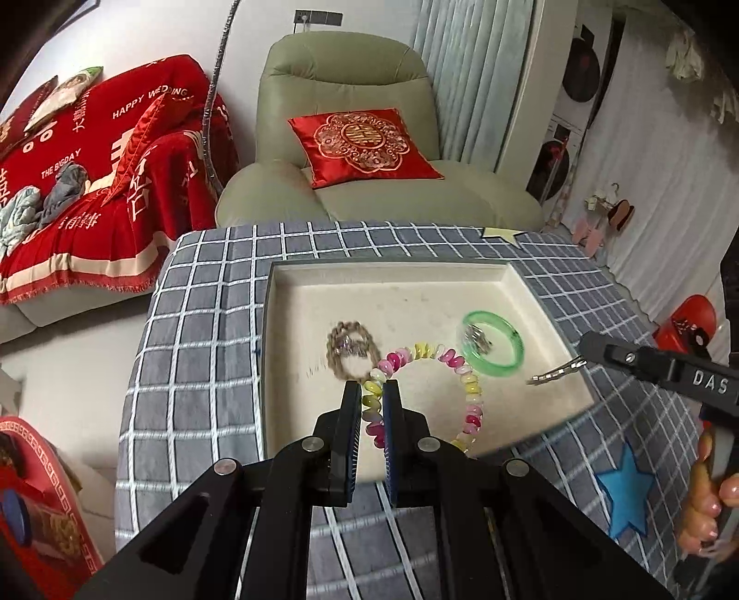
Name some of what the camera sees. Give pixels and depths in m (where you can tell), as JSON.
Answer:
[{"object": "cream tray", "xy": [393, 286], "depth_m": 0.315}, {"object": "silvery trinket", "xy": [476, 339], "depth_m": 0.264}, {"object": "green armchair", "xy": [351, 93], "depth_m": 0.871}, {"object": "brown twisted bracelet", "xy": [349, 349]}, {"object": "red-covered sofa", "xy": [93, 185]}]

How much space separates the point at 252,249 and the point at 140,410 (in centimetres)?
23.9

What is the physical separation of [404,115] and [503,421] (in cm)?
118.7

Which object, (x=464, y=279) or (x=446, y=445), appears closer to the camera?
(x=446, y=445)

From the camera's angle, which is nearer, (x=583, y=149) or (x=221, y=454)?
(x=221, y=454)

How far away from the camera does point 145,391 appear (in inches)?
7.20

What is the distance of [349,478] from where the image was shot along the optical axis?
70 mm

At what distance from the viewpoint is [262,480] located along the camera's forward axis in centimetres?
6.8

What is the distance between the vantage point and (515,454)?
0.200 m

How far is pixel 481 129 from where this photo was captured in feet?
3.086

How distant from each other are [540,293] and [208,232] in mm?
481

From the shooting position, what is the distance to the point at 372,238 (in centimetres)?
38.9

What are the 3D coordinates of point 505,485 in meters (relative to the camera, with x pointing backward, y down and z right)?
(-0.060, 0.045, 0.035)

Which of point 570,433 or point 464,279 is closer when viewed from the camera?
point 570,433

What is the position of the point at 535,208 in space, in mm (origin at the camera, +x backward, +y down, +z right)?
(-777, -352, 530)

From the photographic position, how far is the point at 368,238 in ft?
1.272

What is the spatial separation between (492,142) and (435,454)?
1287 mm

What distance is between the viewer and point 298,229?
376 millimetres
